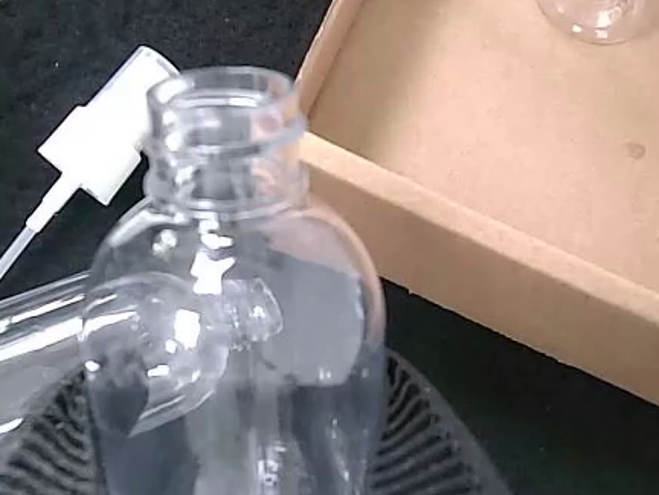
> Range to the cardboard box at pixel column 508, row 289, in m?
0.16 metres
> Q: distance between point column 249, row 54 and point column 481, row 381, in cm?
12 centimetres
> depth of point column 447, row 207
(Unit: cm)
15 centimetres
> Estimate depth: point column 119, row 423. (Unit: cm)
11 centimetres
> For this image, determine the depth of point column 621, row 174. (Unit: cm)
22 centimetres
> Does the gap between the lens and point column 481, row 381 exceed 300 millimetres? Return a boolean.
false
